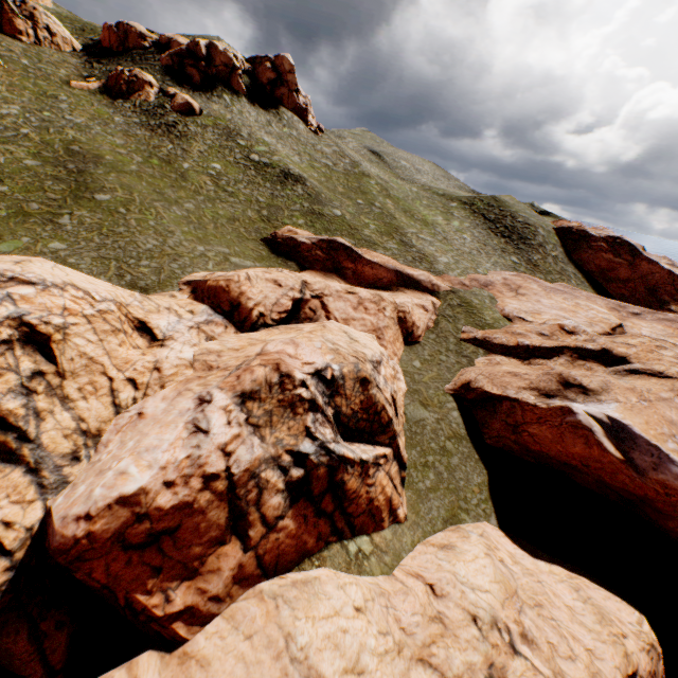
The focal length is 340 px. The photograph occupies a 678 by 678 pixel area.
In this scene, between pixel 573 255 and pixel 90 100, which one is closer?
pixel 90 100

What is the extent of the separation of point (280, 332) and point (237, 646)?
1482 cm

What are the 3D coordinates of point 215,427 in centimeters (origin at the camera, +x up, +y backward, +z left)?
(-353, -1352, 492)

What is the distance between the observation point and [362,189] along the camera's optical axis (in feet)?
161

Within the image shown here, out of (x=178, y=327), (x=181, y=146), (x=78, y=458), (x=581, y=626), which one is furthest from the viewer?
(x=181, y=146)

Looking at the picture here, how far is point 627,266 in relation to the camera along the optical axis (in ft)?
172

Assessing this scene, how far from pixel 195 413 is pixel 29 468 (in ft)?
18.9

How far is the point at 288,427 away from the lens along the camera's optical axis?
1432 centimetres

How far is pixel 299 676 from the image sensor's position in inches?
412

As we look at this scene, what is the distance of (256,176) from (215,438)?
1414 inches

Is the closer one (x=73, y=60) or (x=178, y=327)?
(x=178, y=327)

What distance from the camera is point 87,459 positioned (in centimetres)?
1390

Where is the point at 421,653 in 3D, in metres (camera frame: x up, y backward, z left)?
(-10.96, -11.83, -2.86)

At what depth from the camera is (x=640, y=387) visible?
2370 cm

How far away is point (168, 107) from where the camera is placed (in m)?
41.6

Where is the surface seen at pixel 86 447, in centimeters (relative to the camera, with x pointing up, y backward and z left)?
(-445, -1388, 1035)

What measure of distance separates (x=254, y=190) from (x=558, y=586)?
41.3 meters

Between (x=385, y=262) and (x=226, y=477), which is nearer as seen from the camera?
(x=226, y=477)

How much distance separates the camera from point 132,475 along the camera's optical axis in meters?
11.3

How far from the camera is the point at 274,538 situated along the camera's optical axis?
12.8 metres

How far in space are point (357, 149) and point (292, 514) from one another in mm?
80732

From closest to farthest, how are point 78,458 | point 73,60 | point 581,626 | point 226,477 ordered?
1. point 226,477
2. point 78,458
3. point 581,626
4. point 73,60

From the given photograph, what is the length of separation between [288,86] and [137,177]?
36.5m
